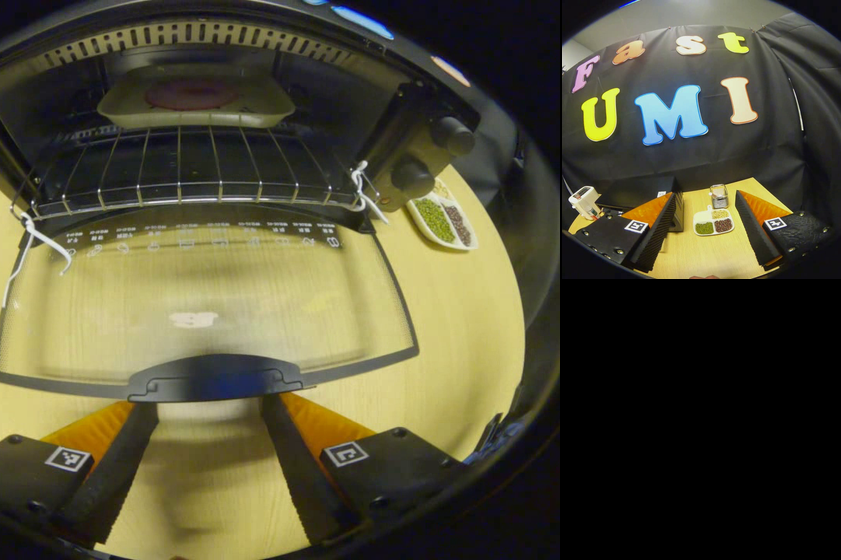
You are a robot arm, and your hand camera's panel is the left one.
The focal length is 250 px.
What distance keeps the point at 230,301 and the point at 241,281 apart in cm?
2.0

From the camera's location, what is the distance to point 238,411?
14.9 cm

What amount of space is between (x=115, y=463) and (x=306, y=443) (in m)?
0.074

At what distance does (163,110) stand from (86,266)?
166 millimetres

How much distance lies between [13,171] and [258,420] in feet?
0.897

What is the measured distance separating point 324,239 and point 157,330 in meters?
0.163

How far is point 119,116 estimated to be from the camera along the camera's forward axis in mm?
129

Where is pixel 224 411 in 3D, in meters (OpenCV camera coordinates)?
(-0.031, 0.103, 0.147)

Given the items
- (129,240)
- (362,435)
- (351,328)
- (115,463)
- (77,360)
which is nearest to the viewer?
(115,463)

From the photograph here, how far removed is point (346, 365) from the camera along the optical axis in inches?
7.08

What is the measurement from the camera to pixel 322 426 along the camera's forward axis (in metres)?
0.097

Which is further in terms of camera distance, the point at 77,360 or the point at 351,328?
the point at 351,328

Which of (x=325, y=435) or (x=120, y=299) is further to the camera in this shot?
(x=120, y=299)

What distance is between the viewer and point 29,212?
0.104 meters

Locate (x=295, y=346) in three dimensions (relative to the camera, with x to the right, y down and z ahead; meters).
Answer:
(0.014, 0.054, 0.177)

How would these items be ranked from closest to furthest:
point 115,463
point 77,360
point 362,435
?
point 115,463 < point 362,435 < point 77,360

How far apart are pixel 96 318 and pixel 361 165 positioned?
23.4cm

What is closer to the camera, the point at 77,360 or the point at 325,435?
the point at 325,435

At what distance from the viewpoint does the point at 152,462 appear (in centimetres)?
11.4

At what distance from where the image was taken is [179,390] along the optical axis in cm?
10.0

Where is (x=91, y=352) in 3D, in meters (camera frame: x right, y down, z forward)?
(-0.127, 0.060, 0.129)

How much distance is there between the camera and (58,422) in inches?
3.92

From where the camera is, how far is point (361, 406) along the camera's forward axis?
0.178 metres
